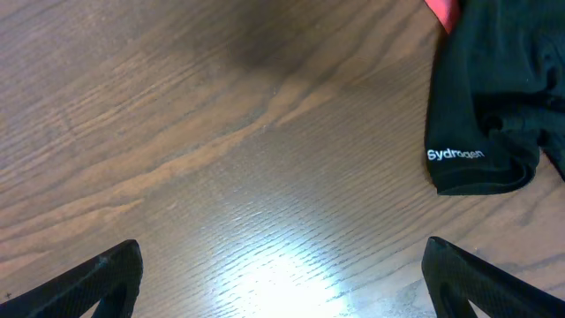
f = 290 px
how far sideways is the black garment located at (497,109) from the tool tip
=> Right by 0.173 metres.
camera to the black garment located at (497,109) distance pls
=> Approx. 0.227 metres.
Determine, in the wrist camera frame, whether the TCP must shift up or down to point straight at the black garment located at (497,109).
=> Up.
